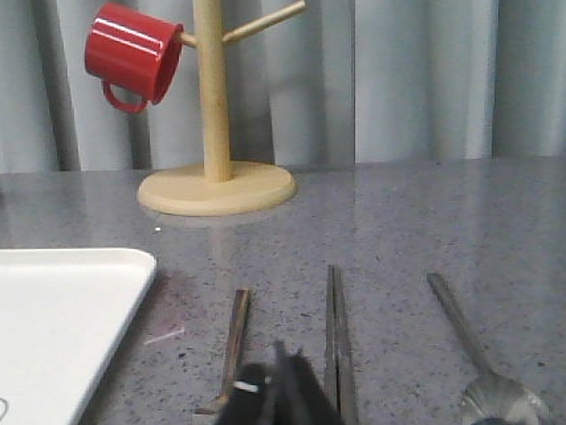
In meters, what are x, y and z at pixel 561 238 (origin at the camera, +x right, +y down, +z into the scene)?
(0.199, 0.019, 0.475)

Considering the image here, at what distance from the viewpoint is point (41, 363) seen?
328mm

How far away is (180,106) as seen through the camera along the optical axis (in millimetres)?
676

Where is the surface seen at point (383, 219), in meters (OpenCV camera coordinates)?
(0.081, 0.005, 0.528)

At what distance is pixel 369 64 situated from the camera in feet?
2.203

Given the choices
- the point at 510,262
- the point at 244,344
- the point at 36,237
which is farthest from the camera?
the point at 36,237

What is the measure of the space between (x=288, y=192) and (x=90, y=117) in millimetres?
246

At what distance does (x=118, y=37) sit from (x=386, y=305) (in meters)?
0.325

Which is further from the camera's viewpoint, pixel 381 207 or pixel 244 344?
pixel 381 207

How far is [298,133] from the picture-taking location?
696 mm

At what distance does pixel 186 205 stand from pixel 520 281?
0.907 feet

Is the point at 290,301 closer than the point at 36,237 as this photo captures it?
Yes

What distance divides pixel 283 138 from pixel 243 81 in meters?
0.072

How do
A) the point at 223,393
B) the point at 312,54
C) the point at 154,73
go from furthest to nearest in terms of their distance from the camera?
the point at 312,54
the point at 154,73
the point at 223,393

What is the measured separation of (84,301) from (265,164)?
0.999 feet

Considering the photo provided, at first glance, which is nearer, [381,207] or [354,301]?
[354,301]

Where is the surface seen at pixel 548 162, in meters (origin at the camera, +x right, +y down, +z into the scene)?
(0.271, -0.051, 0.683)

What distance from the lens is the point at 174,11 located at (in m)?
0.654

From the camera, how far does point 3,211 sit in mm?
579

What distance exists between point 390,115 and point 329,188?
127 mm

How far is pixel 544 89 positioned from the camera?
0.690 meters

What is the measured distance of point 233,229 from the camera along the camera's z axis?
0.516 m

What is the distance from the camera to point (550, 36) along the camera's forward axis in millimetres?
671
